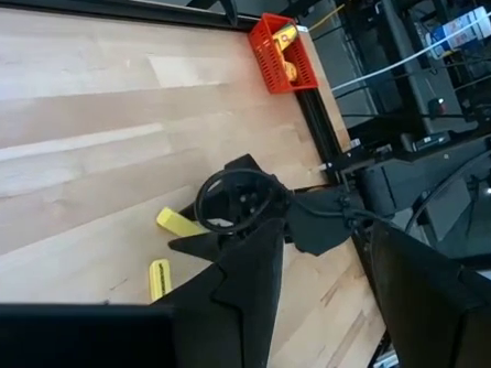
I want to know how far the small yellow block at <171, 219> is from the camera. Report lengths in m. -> 0.458 metres
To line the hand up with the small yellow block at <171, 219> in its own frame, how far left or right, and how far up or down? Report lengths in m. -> 0.168 metres to the left, 0.157 metres down
